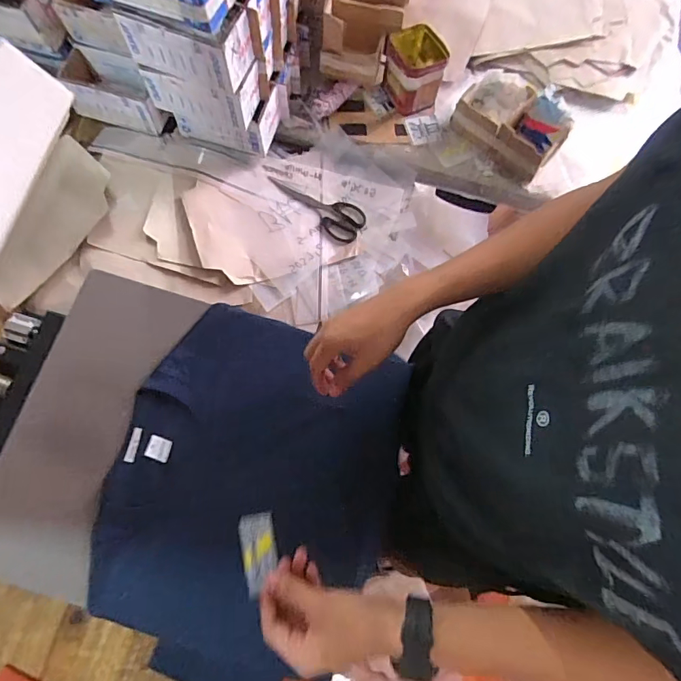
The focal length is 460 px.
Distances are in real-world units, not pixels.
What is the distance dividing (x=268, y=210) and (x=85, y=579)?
58.2cm

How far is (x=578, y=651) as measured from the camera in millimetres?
352

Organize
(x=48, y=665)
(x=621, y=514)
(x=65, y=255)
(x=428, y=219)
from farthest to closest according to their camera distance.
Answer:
(x=428, y=219)
(x=65, y=255)
(x=48, y=665)
(x=621, y=514)

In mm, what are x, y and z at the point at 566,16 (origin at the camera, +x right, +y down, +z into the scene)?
(427, -612, 863)

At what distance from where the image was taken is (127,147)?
0.777 meters

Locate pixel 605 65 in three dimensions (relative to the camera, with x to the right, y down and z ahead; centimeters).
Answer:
(49.3, -51.3, 85.0)

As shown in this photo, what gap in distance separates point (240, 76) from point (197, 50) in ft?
0.215

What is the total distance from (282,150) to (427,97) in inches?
10.70

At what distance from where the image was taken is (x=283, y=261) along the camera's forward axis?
754 millimetres

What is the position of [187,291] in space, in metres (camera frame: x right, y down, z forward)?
(-0.242, -0.078, 0.724)

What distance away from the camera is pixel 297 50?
0.802m

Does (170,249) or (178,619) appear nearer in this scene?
(178,619)

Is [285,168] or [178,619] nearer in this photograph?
[178,619]

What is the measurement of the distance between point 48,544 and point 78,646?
18.8cm

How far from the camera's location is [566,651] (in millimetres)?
353

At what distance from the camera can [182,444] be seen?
567 mm

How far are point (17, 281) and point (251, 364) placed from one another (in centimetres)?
41.3

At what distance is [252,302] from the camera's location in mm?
725

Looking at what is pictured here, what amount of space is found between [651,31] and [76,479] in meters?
1.248

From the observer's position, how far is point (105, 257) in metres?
0.721

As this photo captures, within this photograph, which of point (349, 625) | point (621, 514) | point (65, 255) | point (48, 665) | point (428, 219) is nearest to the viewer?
point (621, 514)

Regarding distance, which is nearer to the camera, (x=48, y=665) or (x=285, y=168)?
(x=48, y=665)

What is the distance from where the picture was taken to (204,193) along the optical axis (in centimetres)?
75.3
